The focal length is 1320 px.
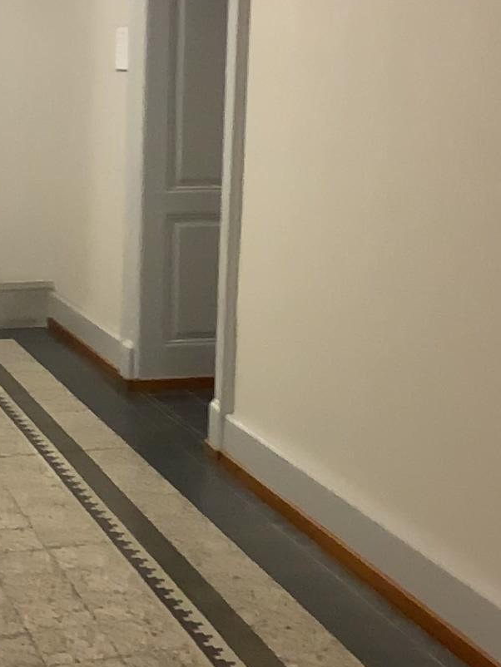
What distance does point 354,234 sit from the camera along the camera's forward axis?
424 centimetres

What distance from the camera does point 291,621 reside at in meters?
3.77

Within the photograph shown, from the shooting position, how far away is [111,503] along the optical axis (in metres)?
4.70

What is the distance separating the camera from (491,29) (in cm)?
345

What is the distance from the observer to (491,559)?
141 inches

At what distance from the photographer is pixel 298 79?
180 inches

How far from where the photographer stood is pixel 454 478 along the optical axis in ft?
12.3
